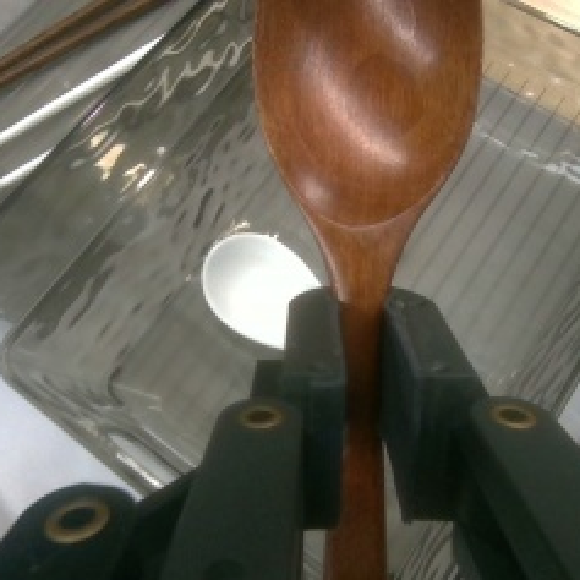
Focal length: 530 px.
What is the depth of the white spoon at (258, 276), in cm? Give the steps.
Real size ~ 4.1 cm
Endpoints: (230, 326), (277, 244)
Size in pixels = sqrt((277 - 230)**2 + (326 - 244)**2) = 95 px
Depth = focal length * real size / size in pixels = 530 * 4.1 / 95 = 22.9 cm
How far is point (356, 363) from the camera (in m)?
0.086
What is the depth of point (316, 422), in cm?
7.0
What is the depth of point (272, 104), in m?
0.080
